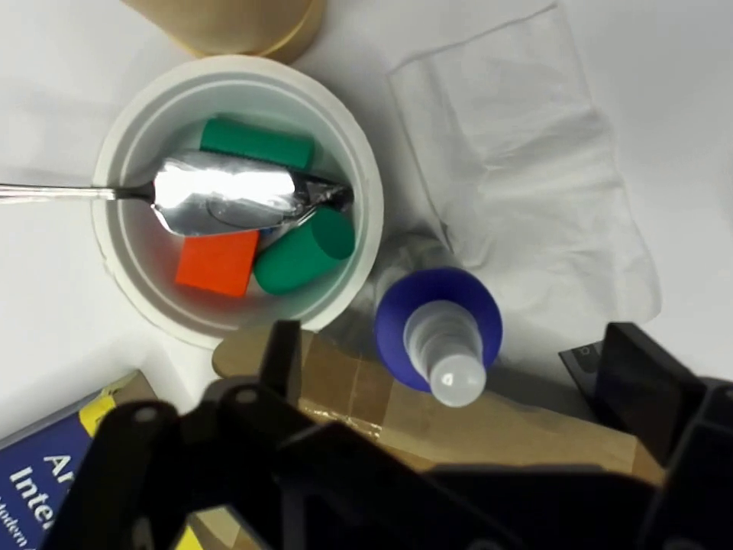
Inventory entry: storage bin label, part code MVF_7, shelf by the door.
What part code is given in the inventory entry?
The part code is MVF_7.
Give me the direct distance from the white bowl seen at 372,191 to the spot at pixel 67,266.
21.2cm.
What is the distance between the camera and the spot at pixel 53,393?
37.4cm.
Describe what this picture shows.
Seen from above, a black gripper hovers over a white surface with a bowl holding colored blocks and a metal utensil, a bottle with a blue collar, a white cloth or tissue, some cardboard and a blue book.
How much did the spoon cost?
The photo can't show that.
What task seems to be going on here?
A robot or hand-held gripper seems to be handling or sorting objects on a table, though the exact goal isn't clear.
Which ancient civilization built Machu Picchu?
The Inca.
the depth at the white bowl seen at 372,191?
29.0cm.
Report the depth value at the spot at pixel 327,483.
8.4cm.
